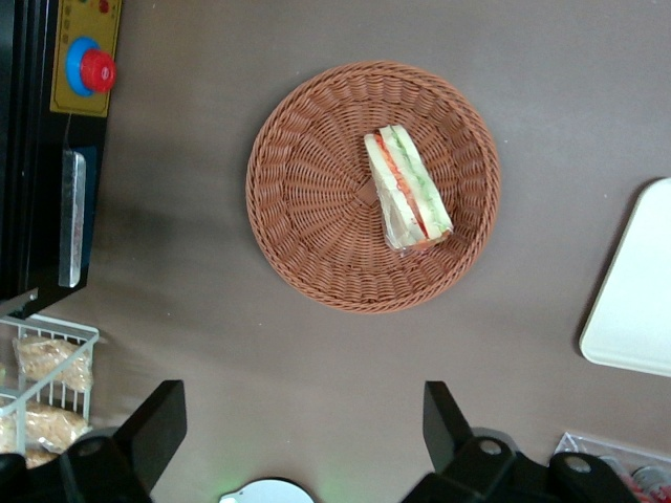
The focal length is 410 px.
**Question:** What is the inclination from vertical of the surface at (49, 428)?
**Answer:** 86 degrees

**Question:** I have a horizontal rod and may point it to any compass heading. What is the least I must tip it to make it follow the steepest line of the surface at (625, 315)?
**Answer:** 1 degree

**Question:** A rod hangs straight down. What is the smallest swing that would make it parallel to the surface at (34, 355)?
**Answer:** 81 degrees

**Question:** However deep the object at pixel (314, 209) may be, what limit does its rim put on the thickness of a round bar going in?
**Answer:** 27.4 cm

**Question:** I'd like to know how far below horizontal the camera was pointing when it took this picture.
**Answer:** 72 degrees

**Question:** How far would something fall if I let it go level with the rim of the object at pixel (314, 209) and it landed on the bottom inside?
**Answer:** 4.3 cm

